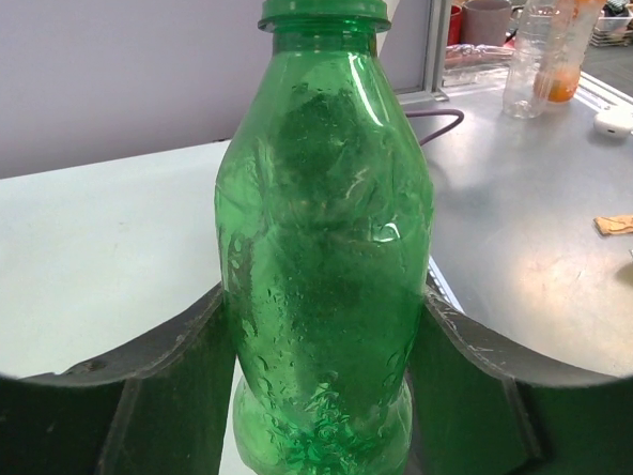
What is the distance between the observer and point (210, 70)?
25.72 inches

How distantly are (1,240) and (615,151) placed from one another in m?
0.797

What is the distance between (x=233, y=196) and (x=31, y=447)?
0.208 ft

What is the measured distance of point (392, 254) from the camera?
99mm

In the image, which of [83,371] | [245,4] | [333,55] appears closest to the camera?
[83,371]

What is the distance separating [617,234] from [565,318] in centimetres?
14.4

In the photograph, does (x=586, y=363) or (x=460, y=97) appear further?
(x=460, y=97)

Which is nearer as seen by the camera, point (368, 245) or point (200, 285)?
point (368, 245)

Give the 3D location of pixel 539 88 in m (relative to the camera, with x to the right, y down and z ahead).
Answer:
(0.335, -0.224, 0.612)

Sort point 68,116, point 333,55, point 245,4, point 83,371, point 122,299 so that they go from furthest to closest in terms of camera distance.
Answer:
point 68,116 → point 245,4 → point 122,299 → point 333,55 → point 83,371

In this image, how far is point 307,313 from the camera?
0.101 metres

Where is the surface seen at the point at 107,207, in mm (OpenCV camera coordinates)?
(-272, -40, 549)

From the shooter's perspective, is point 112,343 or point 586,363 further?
point 112,343

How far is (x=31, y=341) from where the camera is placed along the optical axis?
0.397 metres

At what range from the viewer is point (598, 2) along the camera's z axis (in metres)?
0.550

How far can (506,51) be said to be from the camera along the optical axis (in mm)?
735

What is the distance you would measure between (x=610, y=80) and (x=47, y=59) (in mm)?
2876

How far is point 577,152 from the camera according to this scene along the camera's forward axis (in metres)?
0.554

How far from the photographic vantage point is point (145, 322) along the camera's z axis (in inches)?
15.91

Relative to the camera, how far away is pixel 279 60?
9.9 centimetres

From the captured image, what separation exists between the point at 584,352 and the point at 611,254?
5.35 inches

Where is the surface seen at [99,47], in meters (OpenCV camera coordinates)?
(-0.309, -0.271, 0.602)

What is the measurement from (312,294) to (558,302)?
14.27 inches
